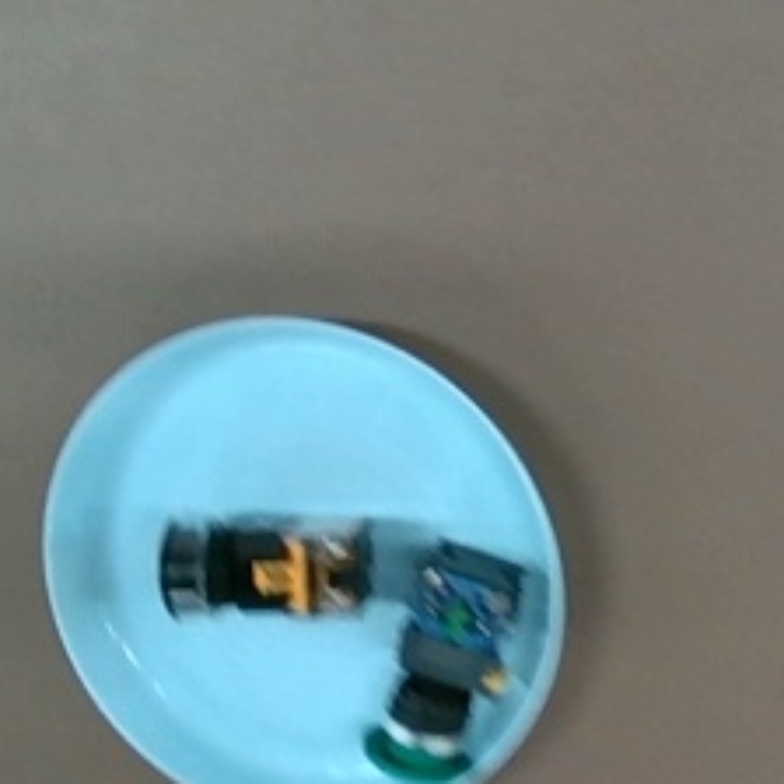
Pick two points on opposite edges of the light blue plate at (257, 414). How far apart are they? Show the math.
True span ≈ 18.2 cm
Opposite edges: (47, 574), (561, 574)
Span in the image = 561 - 47 = 514 px
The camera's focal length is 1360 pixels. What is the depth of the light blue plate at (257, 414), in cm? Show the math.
Distance from the camera = focal length × true span / span in the image = 1360 × 18.2 / 514 = 48.2 cm
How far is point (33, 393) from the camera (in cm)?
47.9
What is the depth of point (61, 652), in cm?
50.7
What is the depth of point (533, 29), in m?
0.422
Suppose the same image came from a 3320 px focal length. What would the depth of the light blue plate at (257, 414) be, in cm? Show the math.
Distance from the camera = focal length × true span / span in the image = 3320 × 18.2 / 514 = 117.6 cm
